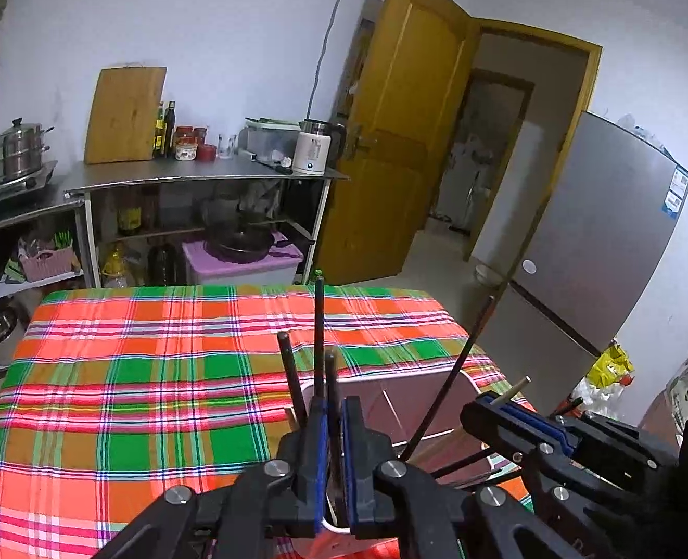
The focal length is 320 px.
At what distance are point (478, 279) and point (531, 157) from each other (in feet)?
4.156

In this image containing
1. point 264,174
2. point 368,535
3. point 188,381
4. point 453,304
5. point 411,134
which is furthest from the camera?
point 453,304

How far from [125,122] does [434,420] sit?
1506 mm

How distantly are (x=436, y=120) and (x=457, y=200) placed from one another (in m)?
2.198

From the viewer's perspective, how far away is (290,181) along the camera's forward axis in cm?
165.0

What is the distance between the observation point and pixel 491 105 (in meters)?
2.832

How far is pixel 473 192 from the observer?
3738mm

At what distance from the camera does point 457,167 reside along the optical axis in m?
3.524

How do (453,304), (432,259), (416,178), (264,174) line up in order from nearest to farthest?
(264,174)
(416,178)
(453,304)
(432,259)

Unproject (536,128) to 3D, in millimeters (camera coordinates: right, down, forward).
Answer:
(1719, -1428, 2288)

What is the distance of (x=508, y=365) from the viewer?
1183 mm

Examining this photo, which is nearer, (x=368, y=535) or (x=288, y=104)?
(x=368, y=535)

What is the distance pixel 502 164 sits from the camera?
2.660 m

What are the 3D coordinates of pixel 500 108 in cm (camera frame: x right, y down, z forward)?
(162.7, -186.0, 274.1)

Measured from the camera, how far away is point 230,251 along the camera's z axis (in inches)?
51.28

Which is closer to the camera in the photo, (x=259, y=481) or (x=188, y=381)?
(x=259, y=481)

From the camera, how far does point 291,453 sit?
0.082m

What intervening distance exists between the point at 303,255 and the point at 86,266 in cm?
100.6

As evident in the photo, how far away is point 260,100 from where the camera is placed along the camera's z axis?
140.8 cm

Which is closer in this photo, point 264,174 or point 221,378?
point 221,378

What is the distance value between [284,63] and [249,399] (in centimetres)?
164.1

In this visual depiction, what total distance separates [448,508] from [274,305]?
463mm

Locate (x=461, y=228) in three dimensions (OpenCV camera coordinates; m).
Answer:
(1.473, -0.676, 3.831)
